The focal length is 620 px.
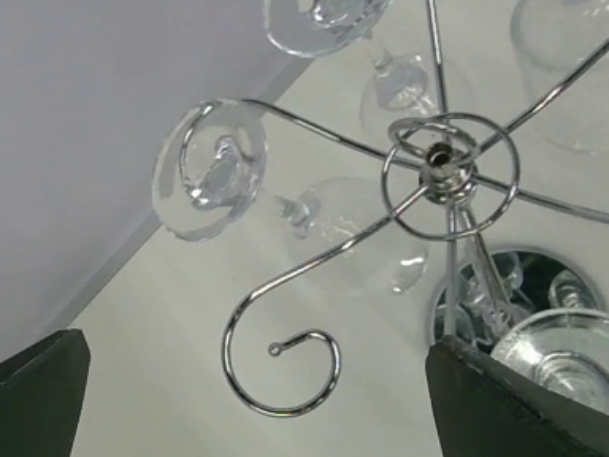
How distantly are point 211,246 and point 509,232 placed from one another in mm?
309

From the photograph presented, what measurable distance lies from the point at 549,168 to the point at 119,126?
1.378 ft

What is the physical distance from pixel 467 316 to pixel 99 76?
408 mm

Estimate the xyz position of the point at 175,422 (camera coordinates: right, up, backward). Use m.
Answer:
(-0.136, -0.204, -0.628)

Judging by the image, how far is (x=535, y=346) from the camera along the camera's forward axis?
21.4 cm

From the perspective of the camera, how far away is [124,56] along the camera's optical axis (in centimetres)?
59.6

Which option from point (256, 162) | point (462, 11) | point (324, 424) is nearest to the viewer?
point (256, 162)

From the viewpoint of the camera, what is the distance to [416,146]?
0.252 m

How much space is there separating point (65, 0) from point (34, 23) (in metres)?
0.033

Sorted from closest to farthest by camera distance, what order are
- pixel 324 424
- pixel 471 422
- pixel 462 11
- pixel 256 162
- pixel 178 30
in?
pixel 471 422 → pixel 256 162 → pixel 324 424 → pixel 178 30 → pixel 462 11

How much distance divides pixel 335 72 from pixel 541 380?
547 millimetres

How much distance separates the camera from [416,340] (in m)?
0.569

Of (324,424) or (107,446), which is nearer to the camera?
(324,424)

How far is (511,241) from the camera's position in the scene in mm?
569

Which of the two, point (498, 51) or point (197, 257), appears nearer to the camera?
point (498, 51)

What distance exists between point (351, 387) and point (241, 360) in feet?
0.391

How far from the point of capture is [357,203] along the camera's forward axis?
0.638m

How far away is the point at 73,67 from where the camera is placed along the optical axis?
1.862 ft

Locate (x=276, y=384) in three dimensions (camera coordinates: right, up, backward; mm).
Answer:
(-28, -154, -603)

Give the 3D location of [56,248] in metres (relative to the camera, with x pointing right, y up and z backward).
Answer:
(-0.284, -0.022, -0.685)

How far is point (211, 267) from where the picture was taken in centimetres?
67.8

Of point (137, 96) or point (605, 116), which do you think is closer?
point (605, 116)

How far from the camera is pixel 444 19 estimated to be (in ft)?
2.218
